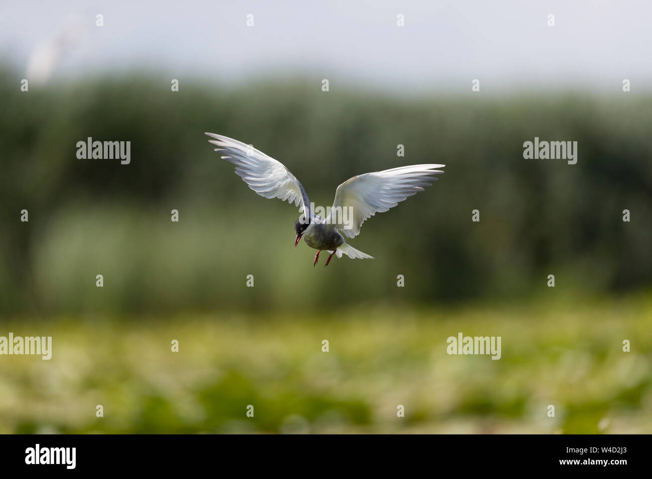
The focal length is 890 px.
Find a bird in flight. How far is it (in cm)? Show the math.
Position in the image: (347, 195)
Edge pixels: (215, 151), (429, 186)
Apparent size = sqrt((429 - 215)^2 + (186 - 151)^2) = 217 px
True size: about 55.0 cm
Distance = focal length * true size / apparent size = 890 * 55.0 / 217 = 225.6 cm
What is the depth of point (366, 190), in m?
2.30
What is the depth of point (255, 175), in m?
2.25
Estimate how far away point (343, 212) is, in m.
2.25
